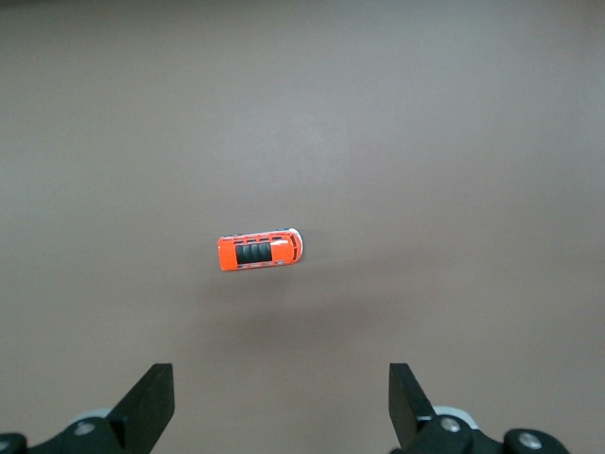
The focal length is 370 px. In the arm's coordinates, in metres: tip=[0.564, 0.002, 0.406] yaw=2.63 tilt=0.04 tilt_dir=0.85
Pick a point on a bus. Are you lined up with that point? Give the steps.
Bus: pixel (261, 253)
Spot straight below the gripper: (301, 239)
Error right in the image ≈ -0.056 m
Error up in the image ≈ -0.014 m
Image right, in the arm's axes = (cos(yaw), sin(yaw)) = (cos(2.63), sin(2.63)) = (-0.872, 0.490)
Image up, in the arm's axes = (-sin(yaw), cos(yaw)) = (-0.490, -0.872)
Move = error right × image right + error up × image up = -0.056 × (-0.872, 0.490) + (-0.014) × (-0.490, -0.872) = (0.056, -0.015) m
New position = tip + move = (0.564, 0.002) + (0.056, -0.015) = (0.620, -0.013) m
Length of the move = √(0.056² + (-0.015)²) = 0.058 m
Lined up (within 0.02 m)? 0.058 ≥ 0.02, so no
